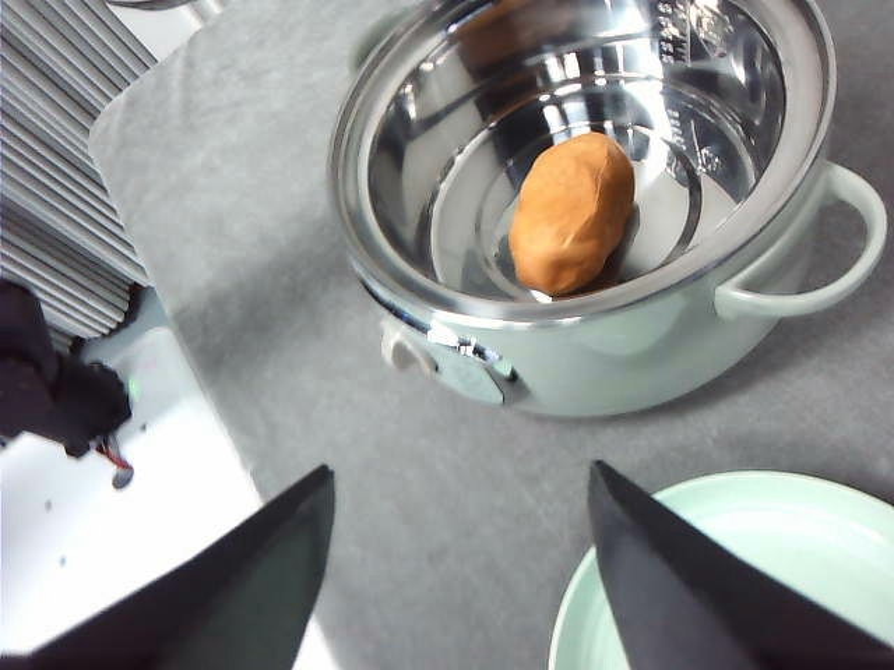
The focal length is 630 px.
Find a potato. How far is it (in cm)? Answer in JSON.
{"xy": [570, 214], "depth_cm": 31.5}
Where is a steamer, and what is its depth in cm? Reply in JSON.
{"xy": [657, 346], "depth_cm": 27.7}
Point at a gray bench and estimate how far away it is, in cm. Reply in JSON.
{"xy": [278, 251], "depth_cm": 51.2}
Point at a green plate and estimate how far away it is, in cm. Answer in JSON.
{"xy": [810, 549], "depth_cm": 30.3}
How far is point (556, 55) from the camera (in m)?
0.386
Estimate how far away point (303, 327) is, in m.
0.471
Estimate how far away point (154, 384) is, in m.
0.494
